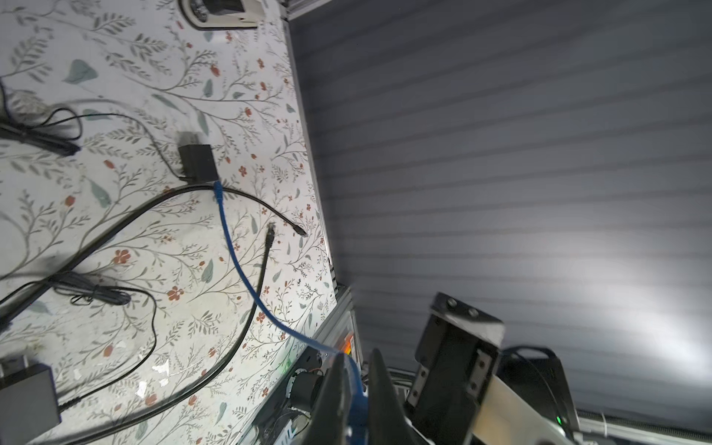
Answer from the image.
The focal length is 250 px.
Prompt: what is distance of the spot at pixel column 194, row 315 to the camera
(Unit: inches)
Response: The spot at pixel column 194, row 315 sits about 13.9in away.

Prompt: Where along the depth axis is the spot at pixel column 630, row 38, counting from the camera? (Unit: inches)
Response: It's roughly 16.4in from the lens.

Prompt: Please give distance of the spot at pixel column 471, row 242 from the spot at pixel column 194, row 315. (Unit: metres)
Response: Straight line: 0.572m.

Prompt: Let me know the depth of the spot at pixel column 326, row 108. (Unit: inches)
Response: I'd estimate 25.8in.

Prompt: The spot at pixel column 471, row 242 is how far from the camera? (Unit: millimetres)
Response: Roughly 605mm from the viewpoint.

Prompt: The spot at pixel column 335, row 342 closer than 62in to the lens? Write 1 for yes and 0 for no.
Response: 1

